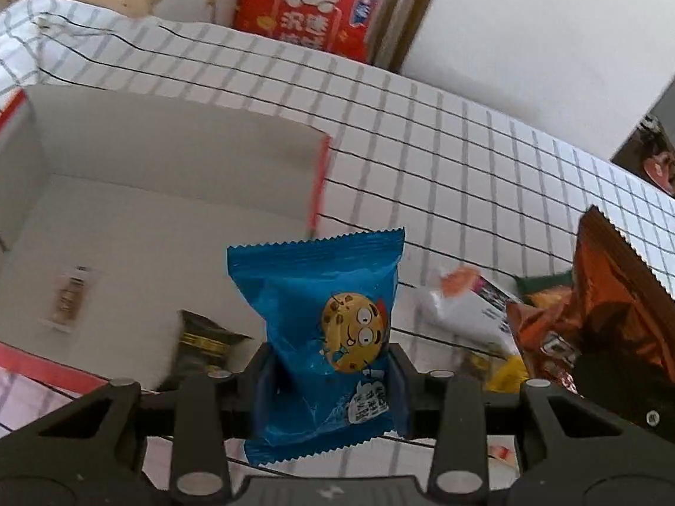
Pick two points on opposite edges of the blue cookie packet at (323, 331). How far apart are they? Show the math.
Real span ≈ 6.9 cm
Opposite edges: (315, 240), (334, 448)
Apparent span = √((334 − 315)² + (448 − 240)²) = 209 px
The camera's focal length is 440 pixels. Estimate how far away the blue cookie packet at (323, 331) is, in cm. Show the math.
Depth = focal length × real span ÷ apparent span = 440 × 6.9 ÷ 209 = 14.5 cm
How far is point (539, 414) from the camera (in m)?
0.08
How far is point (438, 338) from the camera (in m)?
0.37
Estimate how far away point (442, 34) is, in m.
1.08
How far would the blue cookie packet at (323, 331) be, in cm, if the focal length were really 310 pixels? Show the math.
Depth = focal length × real span ÷ apparent span = 310 × 6.9 ÷ 209 = 10.2 cm
